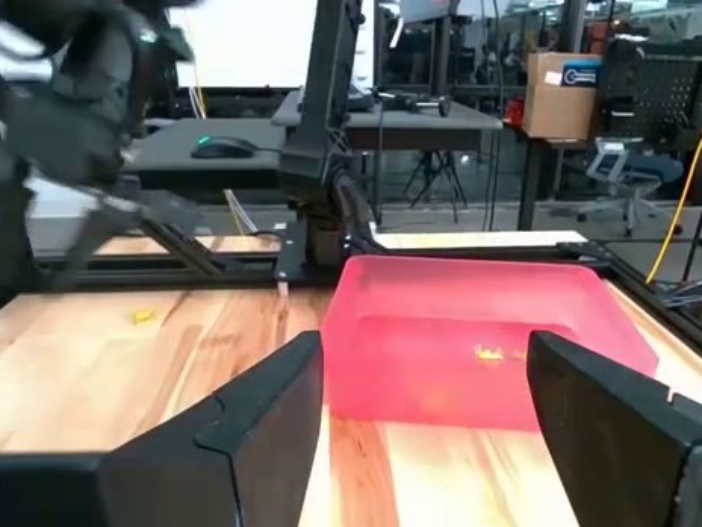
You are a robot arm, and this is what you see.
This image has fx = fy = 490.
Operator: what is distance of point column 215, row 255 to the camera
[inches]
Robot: The camera is 23.9 inches from point column 215, row 255.
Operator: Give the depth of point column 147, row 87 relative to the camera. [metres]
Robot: Somewhere near 0.362 metres.
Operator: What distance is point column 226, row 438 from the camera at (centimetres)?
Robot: 6.2 centimetres from the camera.
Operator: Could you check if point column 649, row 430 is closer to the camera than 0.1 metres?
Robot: yep
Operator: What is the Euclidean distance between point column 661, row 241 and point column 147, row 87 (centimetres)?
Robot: Around 340.8 centimetres.
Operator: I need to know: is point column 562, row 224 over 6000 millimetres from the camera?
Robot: nope
